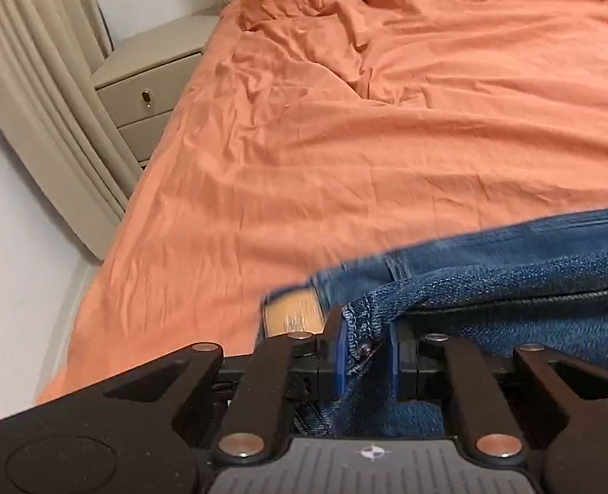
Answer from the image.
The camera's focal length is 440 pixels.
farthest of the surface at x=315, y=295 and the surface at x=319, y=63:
surface at x=319, y=63
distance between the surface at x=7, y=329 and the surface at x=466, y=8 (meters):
1.317
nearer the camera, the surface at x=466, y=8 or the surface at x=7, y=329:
surface at x=466, y=8
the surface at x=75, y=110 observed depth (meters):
1.110
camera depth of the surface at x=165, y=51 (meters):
1.155
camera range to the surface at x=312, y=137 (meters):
0.502
